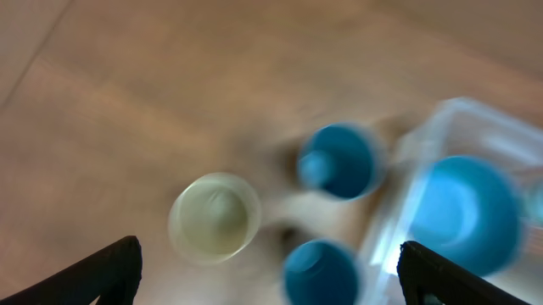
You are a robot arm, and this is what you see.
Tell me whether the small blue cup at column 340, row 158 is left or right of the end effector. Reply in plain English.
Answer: The small blue cup at column 340, row 158 is positioned to the gripper's right.
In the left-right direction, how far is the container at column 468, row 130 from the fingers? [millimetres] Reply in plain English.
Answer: In the left-right direction, the container at column 468, row 130 is displaced from the claw by 285 millimeters to the right.
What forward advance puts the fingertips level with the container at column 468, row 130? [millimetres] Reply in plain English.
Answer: The fingertips would draw even with the container at column 468, row 130 after a forward move of 303 millimeters.
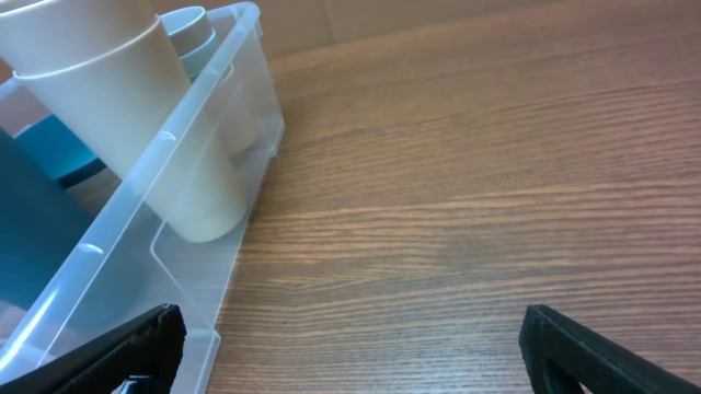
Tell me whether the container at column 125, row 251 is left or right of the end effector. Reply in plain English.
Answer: The container at column 125, row 251 is positioned to the gripper's left.
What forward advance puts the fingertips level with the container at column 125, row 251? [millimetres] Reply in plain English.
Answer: The fingertips would draw even with the container at column 125, row 251 after a forward move of 72 millimeters.
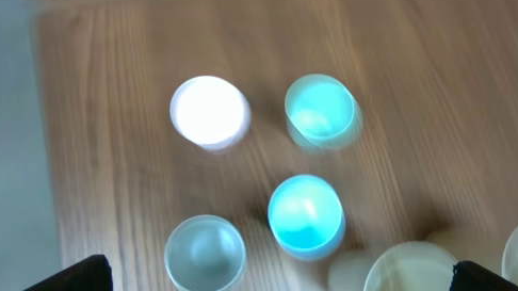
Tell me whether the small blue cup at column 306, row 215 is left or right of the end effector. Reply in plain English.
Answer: The small blue cup at column 306, row 215 is positioned to the gripper's right.
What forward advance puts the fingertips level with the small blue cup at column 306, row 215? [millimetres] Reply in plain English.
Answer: The fingertips would draw even with the small blue cup at column 306, row 215 after a forward move of 255 millimeters.
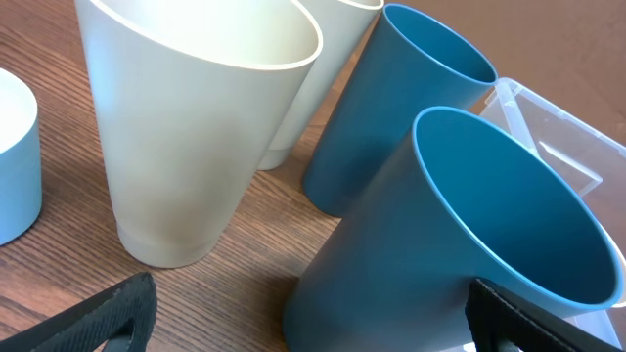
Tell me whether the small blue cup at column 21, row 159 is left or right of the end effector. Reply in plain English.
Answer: The small blue cup at column 21, row 159 is positioned to the gripper's left.
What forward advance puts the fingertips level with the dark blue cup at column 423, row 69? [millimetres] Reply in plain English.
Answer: The fingertips would draw even with the dark blue cup at column 423, row 69 after a forward move of 128 millimeters.
